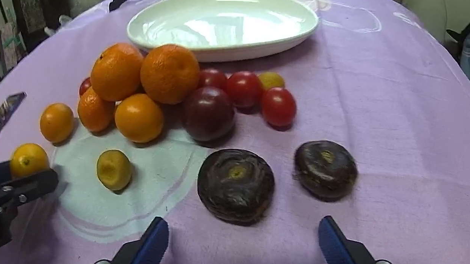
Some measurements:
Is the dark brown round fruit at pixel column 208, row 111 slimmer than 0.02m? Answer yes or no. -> no
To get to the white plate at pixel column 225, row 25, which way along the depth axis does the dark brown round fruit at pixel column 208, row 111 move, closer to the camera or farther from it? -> farther
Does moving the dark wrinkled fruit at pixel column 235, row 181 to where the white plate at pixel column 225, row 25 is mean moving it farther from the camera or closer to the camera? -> farther
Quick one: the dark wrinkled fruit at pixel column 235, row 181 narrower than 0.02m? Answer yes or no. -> no
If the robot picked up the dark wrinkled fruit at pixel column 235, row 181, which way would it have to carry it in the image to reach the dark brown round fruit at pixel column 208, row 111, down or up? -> up
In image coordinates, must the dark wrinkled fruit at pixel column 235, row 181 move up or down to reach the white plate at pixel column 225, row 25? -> up
